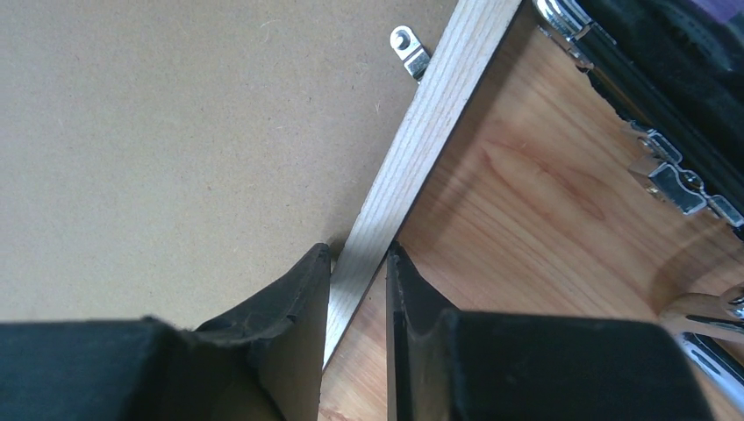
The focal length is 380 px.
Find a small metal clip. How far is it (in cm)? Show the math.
Location: (406, 46)
Endpoints: (395, 28), (424, 72)
Span in the image = √((424 − 395)² + (72 − 28)²) = 53 px
Physical span ≈ 1.7 cm
Distance from the camera = focal length × physical span ÷ span in the image = 380 × 1.7 ÷ 53 = 12.2 cm
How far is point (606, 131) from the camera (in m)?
0.116
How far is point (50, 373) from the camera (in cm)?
3.1
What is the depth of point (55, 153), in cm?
18.8
